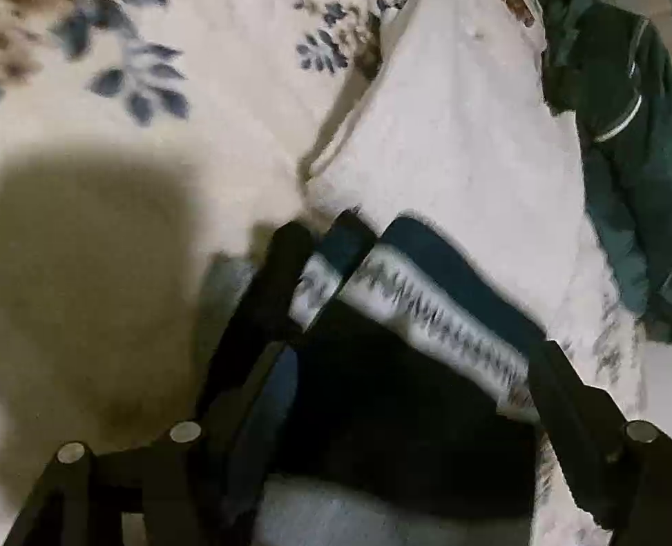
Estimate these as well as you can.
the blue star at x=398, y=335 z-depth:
blue star not found
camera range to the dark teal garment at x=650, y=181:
53.3 cm
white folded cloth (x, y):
x=463, y=126
